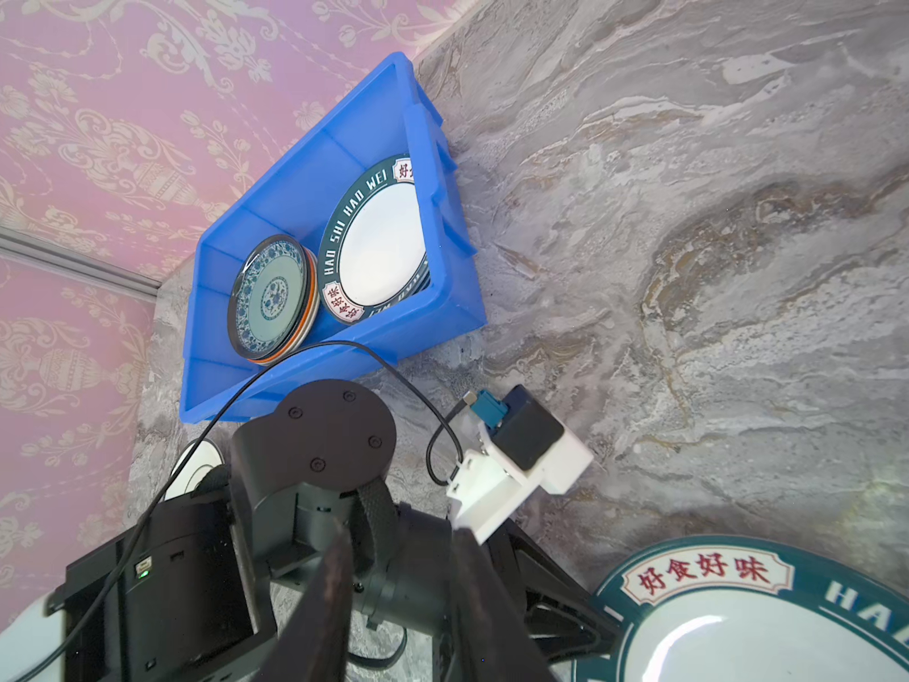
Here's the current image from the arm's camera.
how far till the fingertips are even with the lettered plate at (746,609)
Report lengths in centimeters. 5.2 cm
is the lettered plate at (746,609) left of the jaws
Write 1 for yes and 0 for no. 0
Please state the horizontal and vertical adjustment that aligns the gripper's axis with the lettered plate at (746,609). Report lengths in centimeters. right by 18.1 cm and down by 12.1 cm
